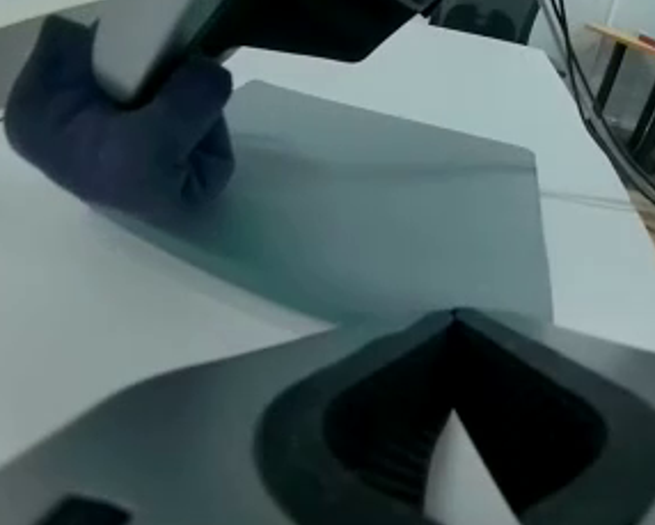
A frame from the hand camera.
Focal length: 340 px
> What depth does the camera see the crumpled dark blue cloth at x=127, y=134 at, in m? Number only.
0.134
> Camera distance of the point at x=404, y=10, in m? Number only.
0.116
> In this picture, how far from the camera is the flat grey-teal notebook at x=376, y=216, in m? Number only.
0.159
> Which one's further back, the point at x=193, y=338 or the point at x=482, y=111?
point at x=482, y=111
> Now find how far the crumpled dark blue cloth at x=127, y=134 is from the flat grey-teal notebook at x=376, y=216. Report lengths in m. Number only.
0.111
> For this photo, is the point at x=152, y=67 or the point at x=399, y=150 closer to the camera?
point at x=152, y=67
